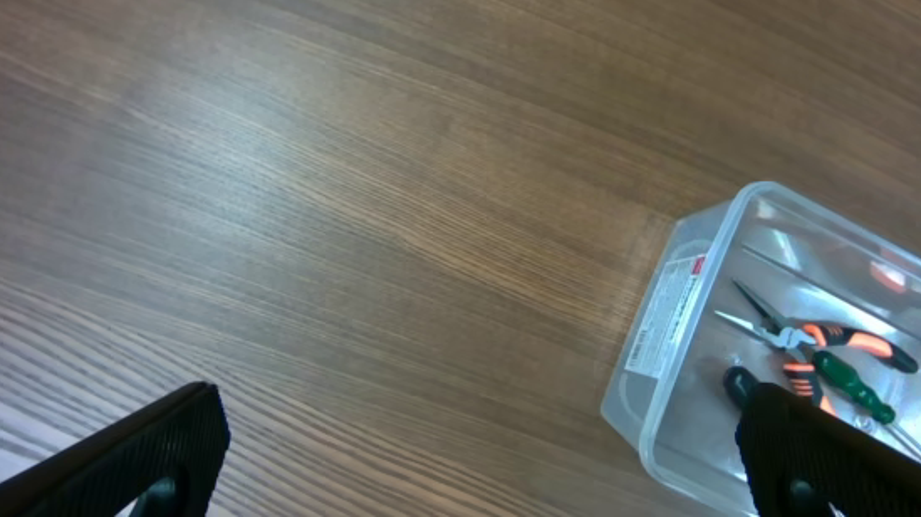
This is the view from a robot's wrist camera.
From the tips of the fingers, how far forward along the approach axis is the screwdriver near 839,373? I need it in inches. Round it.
~10 in
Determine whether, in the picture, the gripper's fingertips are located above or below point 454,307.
below
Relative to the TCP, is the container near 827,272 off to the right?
yes
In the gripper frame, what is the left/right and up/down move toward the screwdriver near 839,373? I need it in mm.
right 264 mm, down 212 mm
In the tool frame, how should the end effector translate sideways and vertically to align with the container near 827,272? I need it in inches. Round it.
right 11 in, down 6 in
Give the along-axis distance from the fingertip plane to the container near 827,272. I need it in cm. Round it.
~29 cm
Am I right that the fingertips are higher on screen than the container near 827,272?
no
